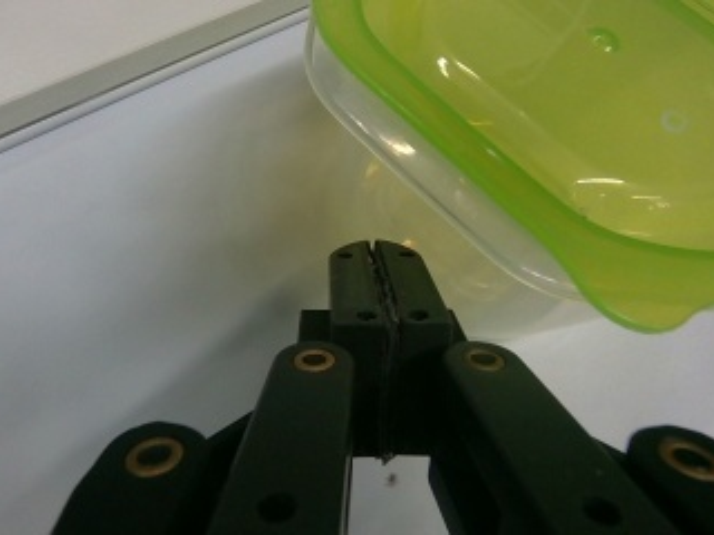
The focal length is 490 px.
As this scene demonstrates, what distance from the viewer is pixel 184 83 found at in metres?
0.147

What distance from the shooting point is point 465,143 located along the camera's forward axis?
95 millimetres

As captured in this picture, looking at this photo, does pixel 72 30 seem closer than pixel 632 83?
Yes

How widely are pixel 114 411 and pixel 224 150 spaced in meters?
0.076

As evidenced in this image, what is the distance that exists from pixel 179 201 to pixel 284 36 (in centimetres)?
7.3

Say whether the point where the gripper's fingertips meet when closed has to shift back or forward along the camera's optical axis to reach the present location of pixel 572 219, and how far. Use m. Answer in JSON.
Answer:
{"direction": "back", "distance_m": 0.023}

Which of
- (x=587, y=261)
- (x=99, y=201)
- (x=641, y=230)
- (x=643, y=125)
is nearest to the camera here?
(x=587, y=261)

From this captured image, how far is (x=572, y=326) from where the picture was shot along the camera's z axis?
135 mm

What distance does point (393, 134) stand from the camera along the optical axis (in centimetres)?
9.9

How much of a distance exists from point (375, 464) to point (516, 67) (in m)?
0.144

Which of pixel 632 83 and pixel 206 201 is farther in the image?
pixel 632 83

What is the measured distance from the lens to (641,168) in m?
0.164

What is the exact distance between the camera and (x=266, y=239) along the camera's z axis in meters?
0.129

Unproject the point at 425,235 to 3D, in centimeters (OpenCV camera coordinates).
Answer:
(1.8, -0.9, 12.9)

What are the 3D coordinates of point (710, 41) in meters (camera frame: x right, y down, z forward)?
(0.137, -0.088, 0.197)

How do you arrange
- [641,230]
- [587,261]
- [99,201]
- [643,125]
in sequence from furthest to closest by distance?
[643,125]
[641,230]
[99,201]
[587,261]

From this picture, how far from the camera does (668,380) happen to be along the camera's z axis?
13.3 cm

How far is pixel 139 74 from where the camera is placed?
138mm

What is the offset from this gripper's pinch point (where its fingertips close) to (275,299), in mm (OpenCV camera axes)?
(-23, 1, 9)

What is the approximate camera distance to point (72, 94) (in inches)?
5.05

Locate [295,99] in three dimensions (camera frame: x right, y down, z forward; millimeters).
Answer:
(-20, -53, 152)

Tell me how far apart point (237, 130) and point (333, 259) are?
6.6 cm

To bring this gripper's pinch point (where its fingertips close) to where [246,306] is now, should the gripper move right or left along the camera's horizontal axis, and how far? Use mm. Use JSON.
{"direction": "left", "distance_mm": 30}

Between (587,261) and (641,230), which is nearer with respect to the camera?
(587,261)

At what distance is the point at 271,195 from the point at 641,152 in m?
0.125

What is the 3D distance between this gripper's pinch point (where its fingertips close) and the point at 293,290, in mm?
22

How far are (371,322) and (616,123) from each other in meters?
0.139
